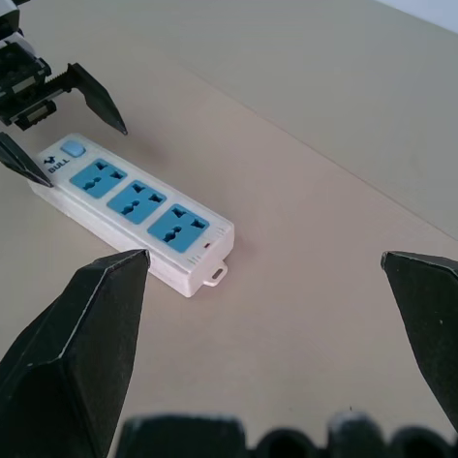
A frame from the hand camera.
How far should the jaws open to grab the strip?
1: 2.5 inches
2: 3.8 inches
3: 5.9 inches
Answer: 1
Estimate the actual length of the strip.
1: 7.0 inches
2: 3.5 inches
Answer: 1
